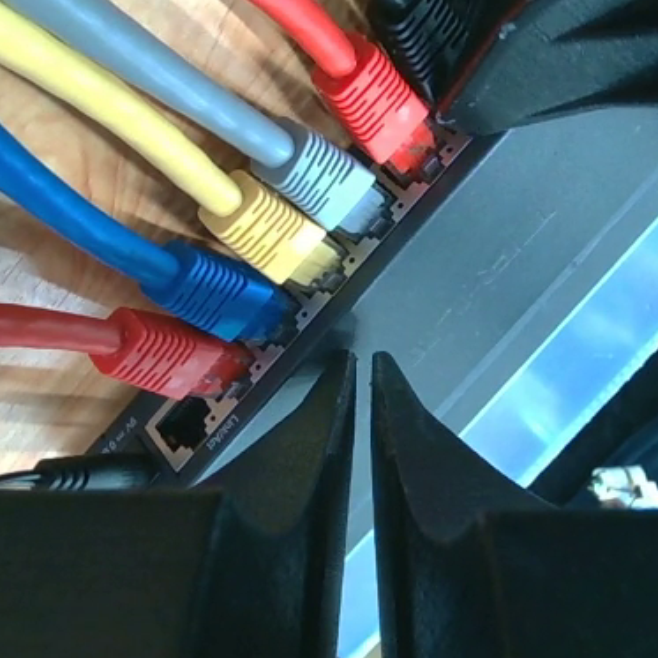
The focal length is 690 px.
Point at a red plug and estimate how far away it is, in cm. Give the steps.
Pixel: (380, 110)
Edge pixels: (347, 129), (405, 83)
Size in the image = √((405 − 347)² + (129 − 83)²) = 74 px
Actual size ≈ 1.3 cm
Distance from the camera = focal length × actual size ÷ size in the image = 690 × 1.3 ÷ 74 = 12.1 cm
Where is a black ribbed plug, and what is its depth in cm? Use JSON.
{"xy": [413, 22], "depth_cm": 10.9}
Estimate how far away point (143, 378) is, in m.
0.122
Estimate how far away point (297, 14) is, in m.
0.095
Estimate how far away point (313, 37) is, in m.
0.100
